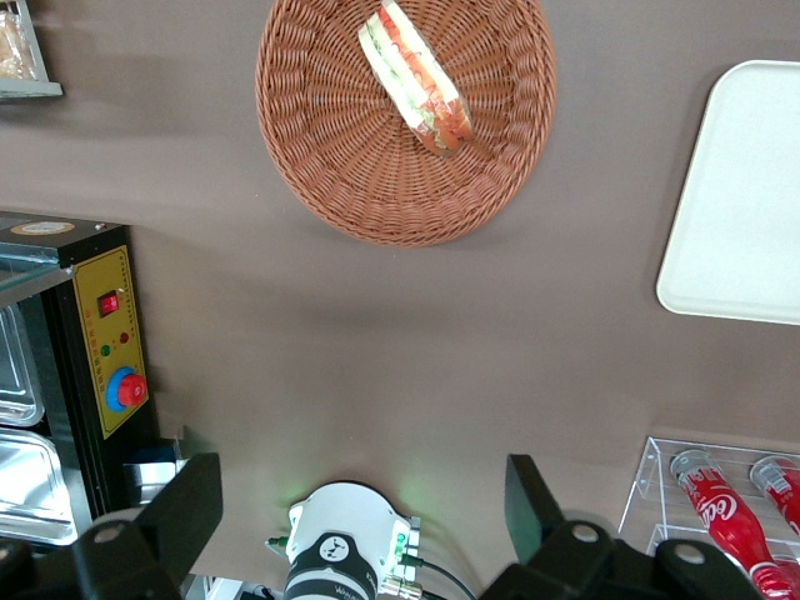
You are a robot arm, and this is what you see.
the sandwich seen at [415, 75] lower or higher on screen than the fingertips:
higher
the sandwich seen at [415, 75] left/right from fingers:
2.4 cm right
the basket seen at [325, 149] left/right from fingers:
7.2 cm left
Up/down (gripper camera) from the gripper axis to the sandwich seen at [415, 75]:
up
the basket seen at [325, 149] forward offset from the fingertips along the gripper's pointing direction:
40.9 cm
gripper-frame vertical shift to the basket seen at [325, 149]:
16.2 cm up
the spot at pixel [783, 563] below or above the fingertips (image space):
below
